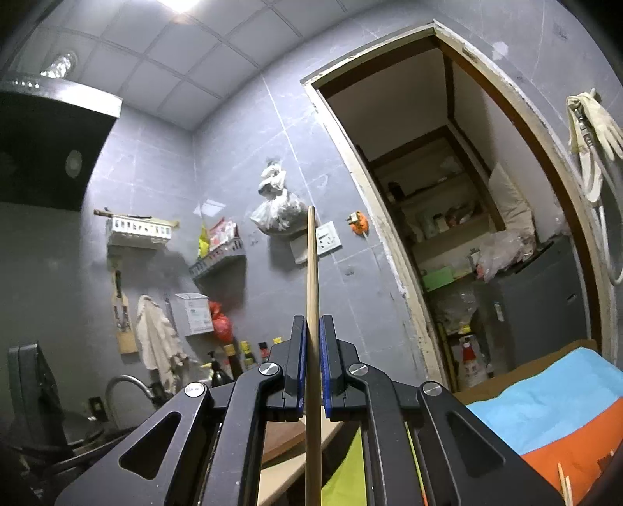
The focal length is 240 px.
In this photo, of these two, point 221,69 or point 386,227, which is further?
point 221,69

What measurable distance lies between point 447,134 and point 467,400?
206.9cm

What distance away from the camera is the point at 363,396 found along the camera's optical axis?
68 millimetres

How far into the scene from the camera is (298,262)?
81.5 centimetres

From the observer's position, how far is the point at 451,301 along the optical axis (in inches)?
63.51

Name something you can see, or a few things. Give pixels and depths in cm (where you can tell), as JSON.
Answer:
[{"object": "pantry doorway", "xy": [460, 218], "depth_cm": 165.5}, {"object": "range hood", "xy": [51, 144]}]

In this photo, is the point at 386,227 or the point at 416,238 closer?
the point at 386,227

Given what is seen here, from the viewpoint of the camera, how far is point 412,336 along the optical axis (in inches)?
24.87

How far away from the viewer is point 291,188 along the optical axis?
33.73 inches

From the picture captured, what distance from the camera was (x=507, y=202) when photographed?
3.694ft

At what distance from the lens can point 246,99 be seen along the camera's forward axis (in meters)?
1.039

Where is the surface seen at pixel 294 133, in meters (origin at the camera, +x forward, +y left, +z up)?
(0.868, 0.059, 0.508)

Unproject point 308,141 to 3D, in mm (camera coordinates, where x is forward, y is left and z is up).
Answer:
(836, 1, 454)

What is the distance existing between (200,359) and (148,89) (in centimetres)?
138.9

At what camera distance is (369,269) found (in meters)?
0.707

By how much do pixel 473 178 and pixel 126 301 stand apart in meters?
2.282

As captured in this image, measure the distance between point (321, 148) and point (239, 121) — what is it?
55.9cm

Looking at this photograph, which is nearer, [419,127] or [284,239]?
[284,239]
